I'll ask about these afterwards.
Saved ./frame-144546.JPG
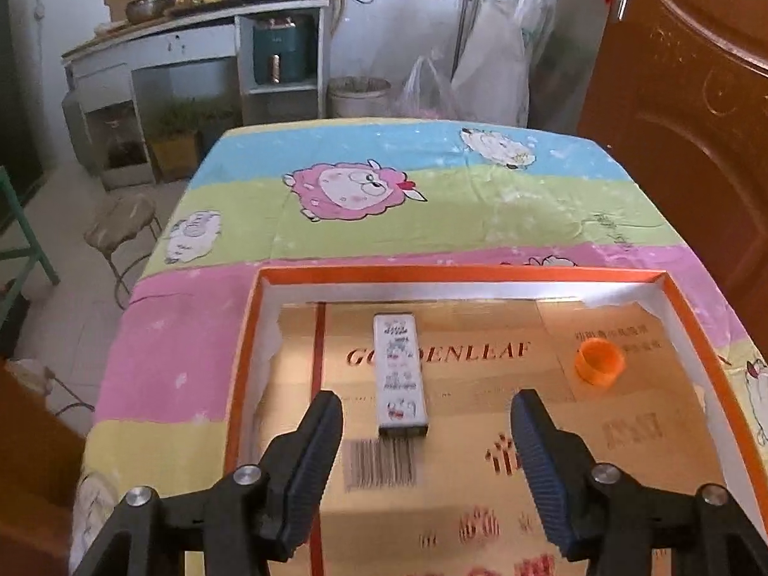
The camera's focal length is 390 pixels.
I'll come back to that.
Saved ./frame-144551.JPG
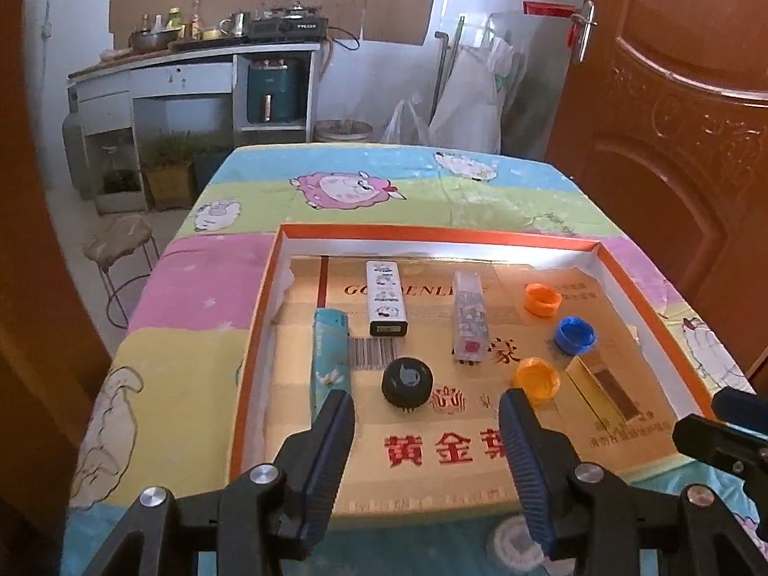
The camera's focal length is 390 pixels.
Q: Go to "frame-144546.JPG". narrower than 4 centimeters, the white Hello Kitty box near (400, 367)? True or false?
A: True.
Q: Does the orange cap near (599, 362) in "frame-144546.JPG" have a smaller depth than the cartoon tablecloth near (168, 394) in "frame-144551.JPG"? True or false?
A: False.
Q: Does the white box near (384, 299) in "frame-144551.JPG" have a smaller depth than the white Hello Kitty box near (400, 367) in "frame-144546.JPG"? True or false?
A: False.
